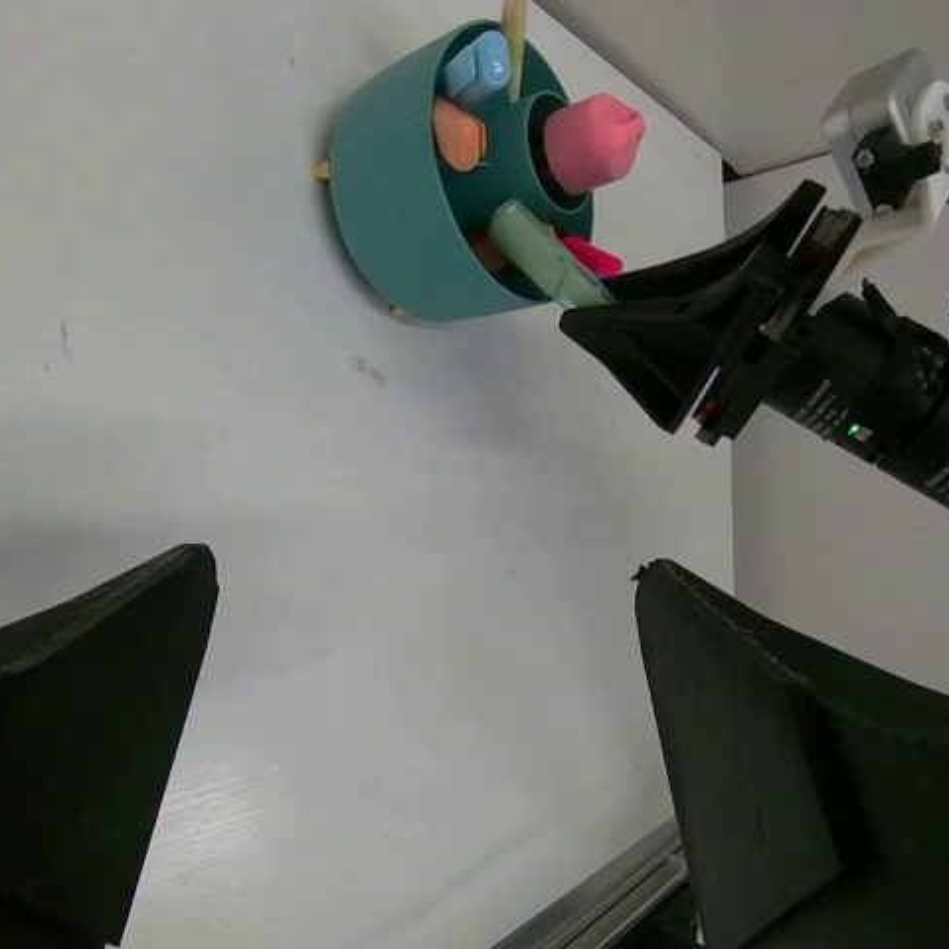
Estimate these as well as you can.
Relative to the camera, the pink marker at column 596, row 133 sits at a depth of 0.369 m.
To grasp the pink marker at column 596, row 133, the gripper must open about 0.050 m.
